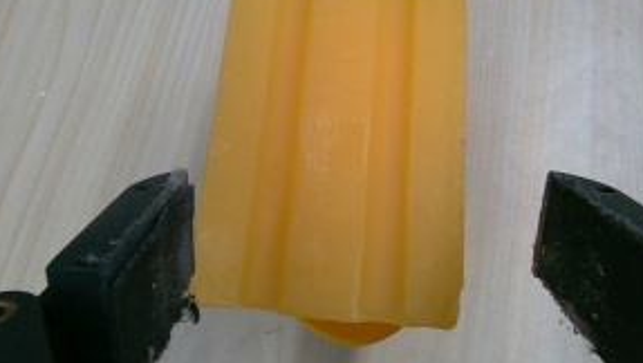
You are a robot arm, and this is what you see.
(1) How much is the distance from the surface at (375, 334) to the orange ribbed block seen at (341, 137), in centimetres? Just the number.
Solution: 5.9
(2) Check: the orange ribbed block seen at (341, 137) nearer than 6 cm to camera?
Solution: No.
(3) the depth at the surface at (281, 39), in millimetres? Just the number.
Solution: 144
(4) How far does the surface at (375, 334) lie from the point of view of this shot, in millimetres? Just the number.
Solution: 144
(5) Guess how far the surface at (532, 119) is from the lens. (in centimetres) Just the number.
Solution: 21.7
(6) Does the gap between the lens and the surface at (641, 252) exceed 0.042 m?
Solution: Yes.
